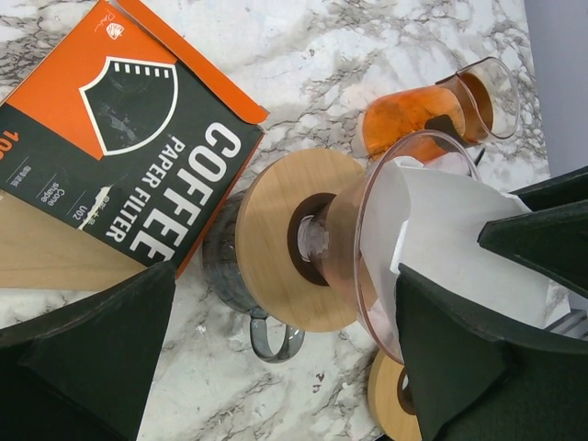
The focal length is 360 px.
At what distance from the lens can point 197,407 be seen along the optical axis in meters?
0.293

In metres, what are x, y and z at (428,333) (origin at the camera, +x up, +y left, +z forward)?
(-0.032, -0.038, 0.105)

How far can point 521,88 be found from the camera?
0.578 m

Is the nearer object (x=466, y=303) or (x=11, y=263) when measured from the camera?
(x=466, y=303)

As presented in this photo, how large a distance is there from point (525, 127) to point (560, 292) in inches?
11.30

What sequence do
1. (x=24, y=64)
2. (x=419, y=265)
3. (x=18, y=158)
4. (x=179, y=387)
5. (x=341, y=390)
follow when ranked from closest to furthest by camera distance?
(x=419, y=265) < (x=18, y=158) < (x=24, y=64) < (x=179, y=387) < (x=341, y=390)

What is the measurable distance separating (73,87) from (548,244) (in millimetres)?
262

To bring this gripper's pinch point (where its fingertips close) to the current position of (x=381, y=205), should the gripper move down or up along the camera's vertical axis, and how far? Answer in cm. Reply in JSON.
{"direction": "up", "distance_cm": 2.7}

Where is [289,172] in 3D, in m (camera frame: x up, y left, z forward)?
(0.033, 0.004, 0.225)

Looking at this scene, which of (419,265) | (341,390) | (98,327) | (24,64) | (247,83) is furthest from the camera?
(341,390)

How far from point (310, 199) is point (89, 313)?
158mm

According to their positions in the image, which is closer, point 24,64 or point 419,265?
point 419,265

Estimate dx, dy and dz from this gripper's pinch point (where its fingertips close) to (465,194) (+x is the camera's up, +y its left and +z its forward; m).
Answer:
(0.033, -0.084, 0.015)

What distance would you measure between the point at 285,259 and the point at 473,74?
9.50 inches

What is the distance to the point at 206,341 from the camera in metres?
0.300

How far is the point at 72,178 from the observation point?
209 mm

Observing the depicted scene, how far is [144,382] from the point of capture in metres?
0.119

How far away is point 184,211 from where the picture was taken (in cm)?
24.5

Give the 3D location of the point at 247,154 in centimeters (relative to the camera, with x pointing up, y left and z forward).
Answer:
(5.3, 3.7, 27.1)

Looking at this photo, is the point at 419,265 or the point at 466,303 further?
the point at 419,265

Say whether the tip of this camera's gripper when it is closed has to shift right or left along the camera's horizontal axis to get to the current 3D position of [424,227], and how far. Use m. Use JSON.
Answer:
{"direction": "right", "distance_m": 0.064}

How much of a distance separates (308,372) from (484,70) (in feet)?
1.057

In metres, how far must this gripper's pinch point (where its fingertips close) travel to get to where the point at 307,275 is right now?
0.080

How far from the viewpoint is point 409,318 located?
123 mm

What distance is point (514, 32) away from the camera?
576mm

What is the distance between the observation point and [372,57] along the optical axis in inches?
16.27

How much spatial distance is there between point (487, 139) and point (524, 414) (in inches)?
11.70
